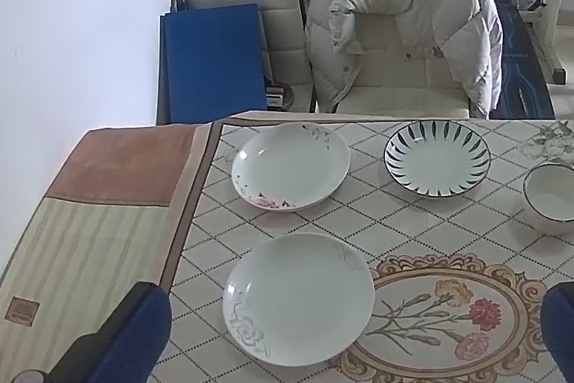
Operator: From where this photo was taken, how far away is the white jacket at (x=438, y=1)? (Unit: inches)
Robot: About 46.7 in from the camera.
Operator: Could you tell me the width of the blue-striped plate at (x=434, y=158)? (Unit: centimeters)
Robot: Somewhere near 18.2 cm.
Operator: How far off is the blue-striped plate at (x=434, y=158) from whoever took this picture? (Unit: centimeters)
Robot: Close to 76.3 cm.
